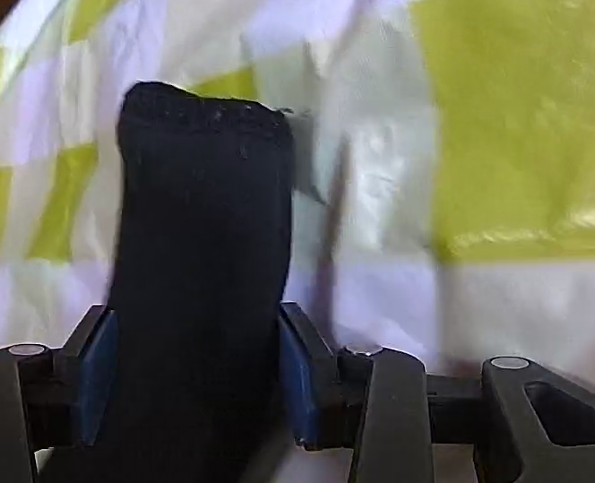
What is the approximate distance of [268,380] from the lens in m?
0.141

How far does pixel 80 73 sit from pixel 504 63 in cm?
22.4

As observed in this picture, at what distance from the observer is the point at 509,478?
2.85 inches

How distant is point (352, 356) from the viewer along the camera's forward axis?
10.5 cm

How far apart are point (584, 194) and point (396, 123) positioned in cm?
4.5

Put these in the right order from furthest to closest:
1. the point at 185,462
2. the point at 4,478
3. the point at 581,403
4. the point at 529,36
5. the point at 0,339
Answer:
the point at 0,339, the point at 185,462, the point at 529,36, the point at 581,403, the point at 4,478

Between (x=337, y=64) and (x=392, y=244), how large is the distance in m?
0.045

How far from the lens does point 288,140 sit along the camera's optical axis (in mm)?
150

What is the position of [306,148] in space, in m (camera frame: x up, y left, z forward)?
(0.021, -0.002, 0.153)

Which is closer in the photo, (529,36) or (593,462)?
(593,462)

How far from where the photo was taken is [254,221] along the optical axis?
0.148 meters

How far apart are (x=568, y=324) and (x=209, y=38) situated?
13.8 cm

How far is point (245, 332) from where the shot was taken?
0.145 m

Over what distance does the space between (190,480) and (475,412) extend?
0.077 metres

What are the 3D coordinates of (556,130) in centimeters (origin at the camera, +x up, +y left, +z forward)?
(1.7, -4.4, 10.6)

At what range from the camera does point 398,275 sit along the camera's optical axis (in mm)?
127

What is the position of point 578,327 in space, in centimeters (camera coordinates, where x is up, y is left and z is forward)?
(-1.4, -4.4, 9.7)

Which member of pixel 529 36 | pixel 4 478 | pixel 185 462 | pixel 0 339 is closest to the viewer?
pixel 4 478

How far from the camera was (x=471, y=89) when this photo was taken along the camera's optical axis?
0.120 m

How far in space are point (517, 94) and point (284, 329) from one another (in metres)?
0.063

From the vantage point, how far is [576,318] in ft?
0.321

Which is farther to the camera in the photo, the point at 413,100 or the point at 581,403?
the point at 413,100

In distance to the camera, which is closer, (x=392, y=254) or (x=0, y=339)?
(x=392, y=254)
